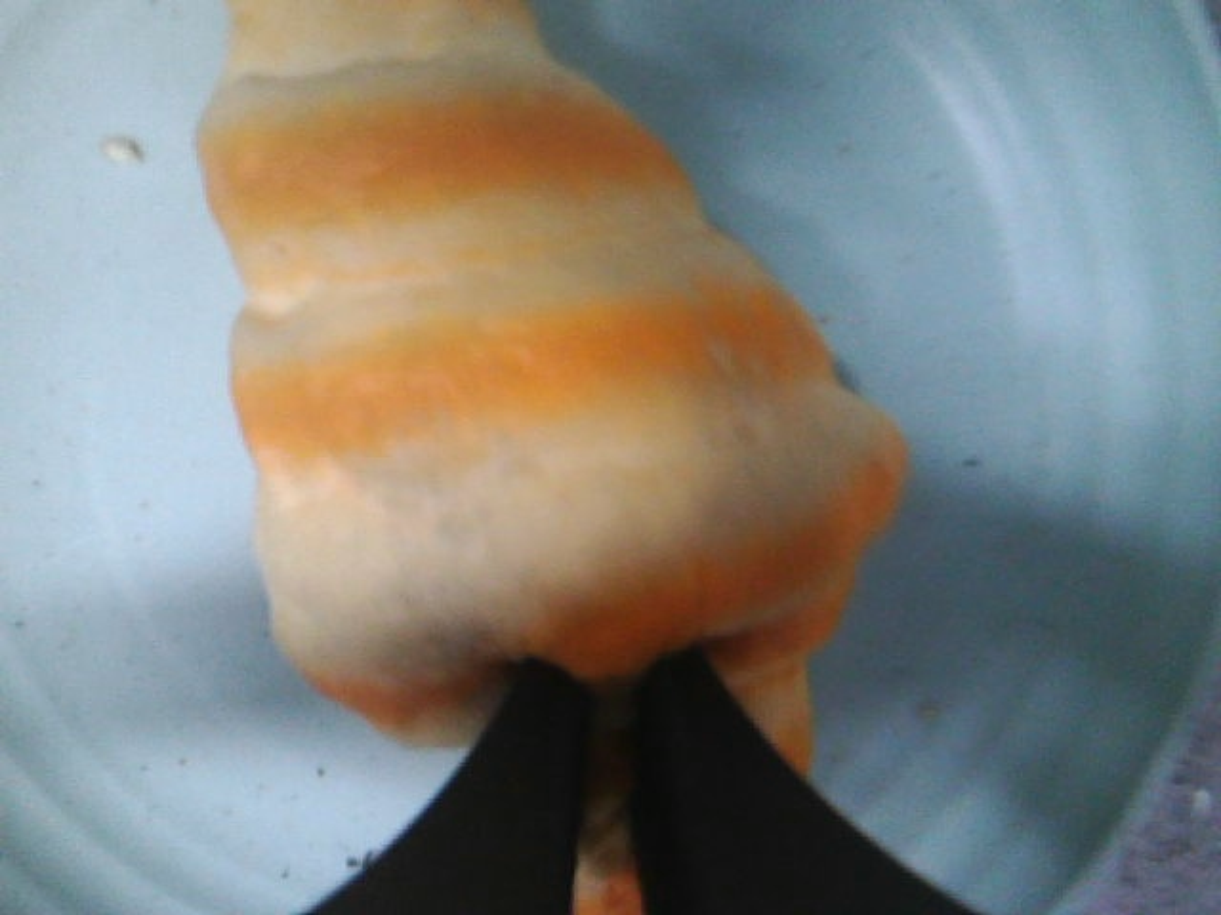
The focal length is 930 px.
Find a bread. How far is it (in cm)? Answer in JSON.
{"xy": [548, 427], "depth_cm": 10.5}
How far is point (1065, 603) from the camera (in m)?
0.152
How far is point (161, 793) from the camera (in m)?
0.141
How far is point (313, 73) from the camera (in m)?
0.115
